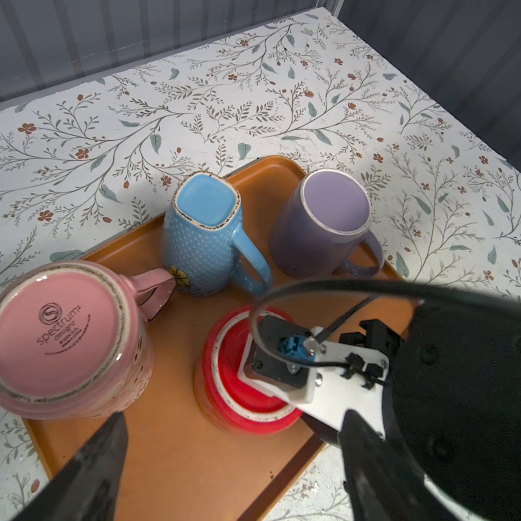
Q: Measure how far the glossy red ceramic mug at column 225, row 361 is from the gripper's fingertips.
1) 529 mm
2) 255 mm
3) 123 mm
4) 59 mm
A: 3) 123 mm
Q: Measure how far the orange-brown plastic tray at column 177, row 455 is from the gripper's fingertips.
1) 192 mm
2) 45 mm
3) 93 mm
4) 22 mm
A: 1) 192 mm
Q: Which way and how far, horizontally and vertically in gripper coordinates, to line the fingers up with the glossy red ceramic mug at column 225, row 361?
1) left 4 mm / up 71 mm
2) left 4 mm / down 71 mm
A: 2) left 4 mm / down 71 mm
